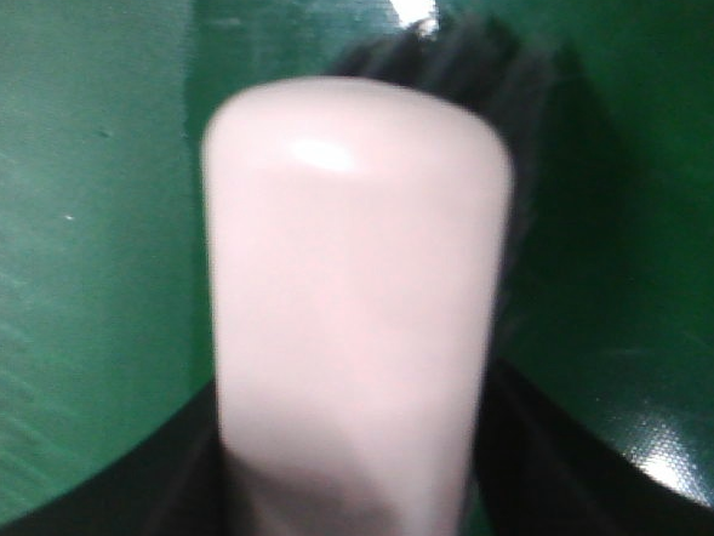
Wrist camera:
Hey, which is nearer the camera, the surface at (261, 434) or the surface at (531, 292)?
the surface at (261, 434)
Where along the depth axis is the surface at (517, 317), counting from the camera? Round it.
around 5in
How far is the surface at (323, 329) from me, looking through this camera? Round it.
around 3in
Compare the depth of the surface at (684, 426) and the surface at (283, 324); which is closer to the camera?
the surface at (283, 324)
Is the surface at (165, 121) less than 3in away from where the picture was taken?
no
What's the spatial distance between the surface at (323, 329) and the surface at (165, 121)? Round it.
around 3in
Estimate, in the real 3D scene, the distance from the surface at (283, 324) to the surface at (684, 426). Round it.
around 4in
